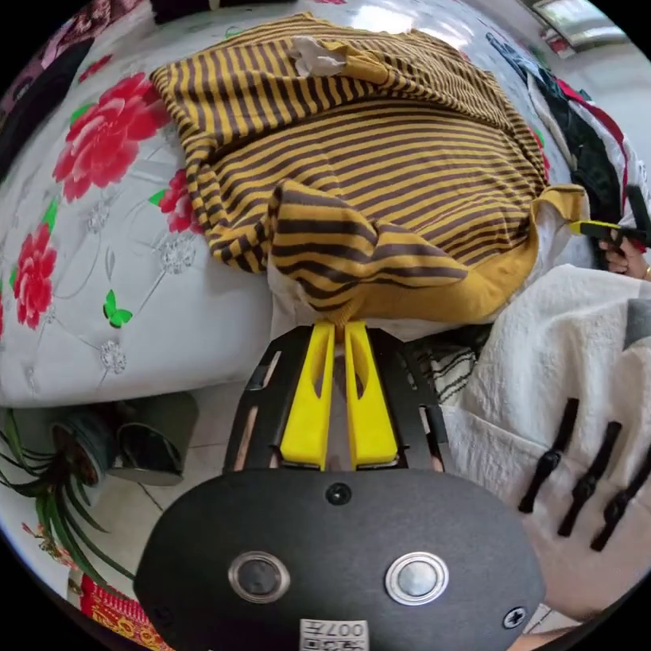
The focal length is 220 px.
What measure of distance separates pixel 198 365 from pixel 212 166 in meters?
0.22

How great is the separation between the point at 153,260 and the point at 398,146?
0.34 meters

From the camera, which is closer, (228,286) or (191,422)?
(228,286)

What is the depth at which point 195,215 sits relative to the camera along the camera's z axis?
0.20 metres

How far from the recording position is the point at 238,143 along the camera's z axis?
0.19m

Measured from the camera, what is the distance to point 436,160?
0.819 ft

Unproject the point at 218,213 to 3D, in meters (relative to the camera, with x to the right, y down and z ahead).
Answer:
(-0.110, -0.111, 0.195)

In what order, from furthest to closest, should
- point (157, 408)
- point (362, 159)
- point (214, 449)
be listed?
point (214, 449) → point (157, 408) → point (362, 159)

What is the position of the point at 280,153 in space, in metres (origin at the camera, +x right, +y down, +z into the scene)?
(-0.054, -0.191, 0.204)

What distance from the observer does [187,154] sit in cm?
16.9

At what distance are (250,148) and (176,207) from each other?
0.11 m

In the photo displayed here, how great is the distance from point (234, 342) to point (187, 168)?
7.64 inches

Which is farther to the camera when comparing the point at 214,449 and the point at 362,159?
the point at 214,449

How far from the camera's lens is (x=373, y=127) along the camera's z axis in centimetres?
22.6

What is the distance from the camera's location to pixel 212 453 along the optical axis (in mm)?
1179

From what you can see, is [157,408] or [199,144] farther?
[157,408]

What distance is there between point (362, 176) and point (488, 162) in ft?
0.94

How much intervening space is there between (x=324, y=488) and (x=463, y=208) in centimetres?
35.1

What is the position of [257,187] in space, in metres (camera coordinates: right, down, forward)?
(-0.074, -0.143, 0.201)

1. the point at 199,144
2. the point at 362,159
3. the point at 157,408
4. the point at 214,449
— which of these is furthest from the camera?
the point at 214,449

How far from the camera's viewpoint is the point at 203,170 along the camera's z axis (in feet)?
0.60

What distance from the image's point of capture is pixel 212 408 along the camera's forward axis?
3.894 ft

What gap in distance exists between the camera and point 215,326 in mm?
218
